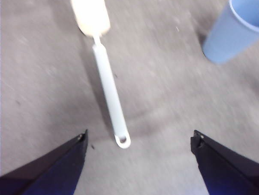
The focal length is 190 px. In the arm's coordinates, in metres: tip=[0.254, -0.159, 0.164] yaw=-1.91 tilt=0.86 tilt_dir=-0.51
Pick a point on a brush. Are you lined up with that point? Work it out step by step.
Brush: pixel (107, 76)
Spot straight below the gripper: (119, 169)
Gap right in the image ~ -0.027 m
Gap up in the image ~ 0.130 m
Image right, in the arm's axes = (cos(yaw), sin(yaw)) = (cos(-1.91), sin(-1.91)) = (-0.333, -0.943)
Image up, in the arm's axes = (-sin(yaw), cos(yaw)) = (0.943, -0.333)
Move = gap right * image right + gap up * image up = -0.027 * (-0.333, -0.943) + 0.130 * (0.943, -0.333) = (0.132, -0.018) m
New position = tip + move = (0.254, -0.159) + (0.132, -0.018) = (0.386, -0.177) m
Length of the move = sqrt(0.132**2 + (-0.018)**2) = 0.133 m
Lined up (within 0.02 m)? 0.133 >= 0.02, so no
